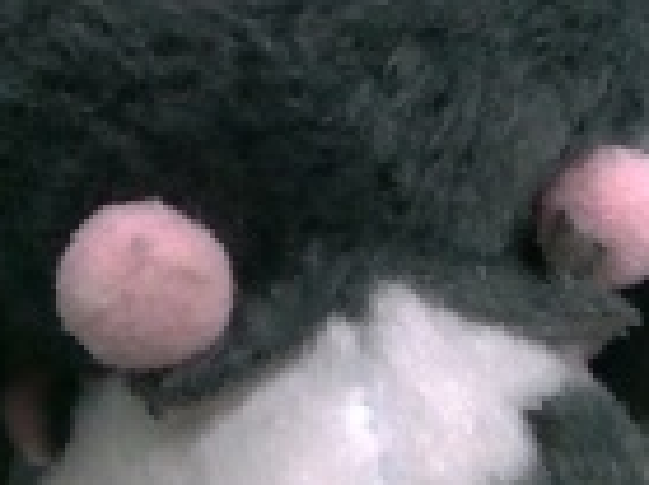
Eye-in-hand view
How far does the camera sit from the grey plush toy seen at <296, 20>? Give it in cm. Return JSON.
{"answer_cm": 6.2}

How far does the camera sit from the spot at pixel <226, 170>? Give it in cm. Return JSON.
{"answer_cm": 6.6}

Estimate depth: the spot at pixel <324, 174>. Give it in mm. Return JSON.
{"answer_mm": 67}

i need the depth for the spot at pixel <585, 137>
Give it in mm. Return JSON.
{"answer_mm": 75}

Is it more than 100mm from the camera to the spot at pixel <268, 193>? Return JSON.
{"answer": false}

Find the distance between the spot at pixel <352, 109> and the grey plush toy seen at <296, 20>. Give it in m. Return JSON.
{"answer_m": 0.007}

